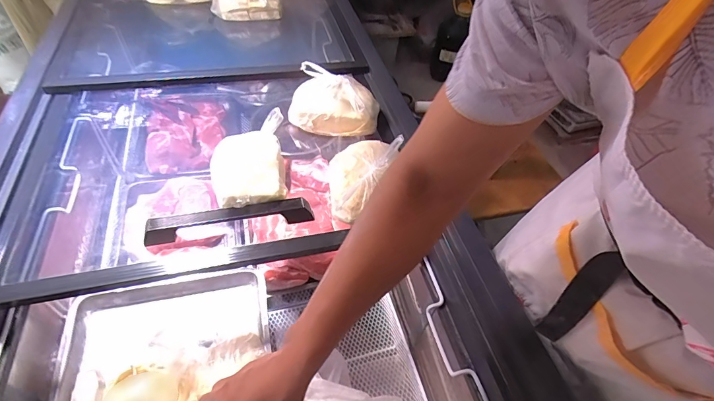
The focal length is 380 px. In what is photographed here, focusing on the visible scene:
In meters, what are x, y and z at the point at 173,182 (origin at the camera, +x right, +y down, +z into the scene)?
(-0.510, -0.050, 1.050)

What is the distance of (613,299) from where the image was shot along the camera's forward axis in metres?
0.40

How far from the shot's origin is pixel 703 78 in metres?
0.20

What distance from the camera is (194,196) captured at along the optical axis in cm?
102.9

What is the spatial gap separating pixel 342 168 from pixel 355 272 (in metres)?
0.32

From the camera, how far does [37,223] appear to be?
68.0cm

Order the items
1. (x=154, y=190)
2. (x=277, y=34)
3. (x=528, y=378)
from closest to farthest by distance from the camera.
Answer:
(x=528, y=378) → (x=154, y=190) → (x=277, y=34)

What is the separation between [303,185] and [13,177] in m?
0.63

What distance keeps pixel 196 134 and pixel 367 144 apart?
2.490 feet

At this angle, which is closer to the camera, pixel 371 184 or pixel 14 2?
pixel 371 184

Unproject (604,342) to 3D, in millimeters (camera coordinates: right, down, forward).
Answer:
(268, 154, 410)

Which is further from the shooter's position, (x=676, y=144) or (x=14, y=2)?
(x=14, y=2)

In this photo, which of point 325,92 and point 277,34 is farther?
point 277,34

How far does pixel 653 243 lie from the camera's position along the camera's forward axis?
8.27 inches

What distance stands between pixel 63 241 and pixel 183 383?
0.38 metres

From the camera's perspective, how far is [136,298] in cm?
72.7

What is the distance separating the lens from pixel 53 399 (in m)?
0.59

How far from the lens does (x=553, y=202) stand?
0.55m

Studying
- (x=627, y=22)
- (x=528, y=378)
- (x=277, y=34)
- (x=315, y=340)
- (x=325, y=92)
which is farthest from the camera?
(x=277, y=34)

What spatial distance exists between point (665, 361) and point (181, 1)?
137.2 centimetres

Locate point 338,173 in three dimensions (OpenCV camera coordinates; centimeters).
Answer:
(-3.3, -5.0, 69.0)

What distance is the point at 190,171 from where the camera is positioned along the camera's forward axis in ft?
3.60

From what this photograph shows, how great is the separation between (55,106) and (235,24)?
0.56 meters
